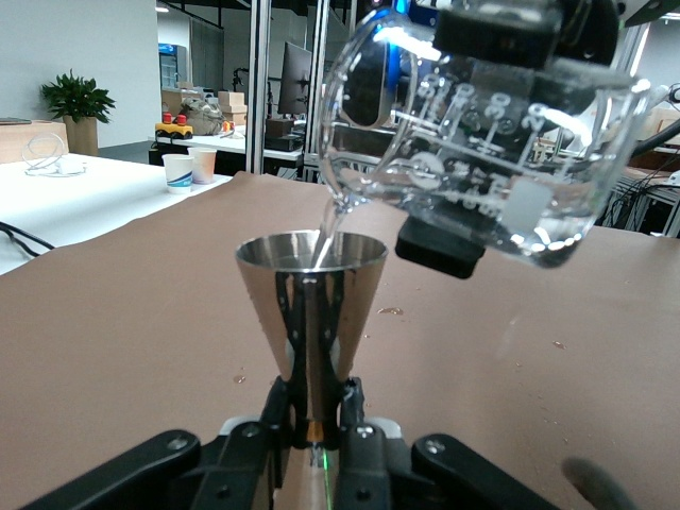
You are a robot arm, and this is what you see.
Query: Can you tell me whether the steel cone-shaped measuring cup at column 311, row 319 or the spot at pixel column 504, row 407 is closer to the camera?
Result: the steel cone-shaped measuring cup at column 311, row 319
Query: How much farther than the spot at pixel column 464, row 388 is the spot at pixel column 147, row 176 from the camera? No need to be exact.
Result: about 70 cm
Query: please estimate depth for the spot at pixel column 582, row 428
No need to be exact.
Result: about 36 cm
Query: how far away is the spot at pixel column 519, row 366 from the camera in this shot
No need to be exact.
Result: about 44 cm
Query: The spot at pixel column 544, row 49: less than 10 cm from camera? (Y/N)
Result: N
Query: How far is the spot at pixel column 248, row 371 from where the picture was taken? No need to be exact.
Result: about 38 cm
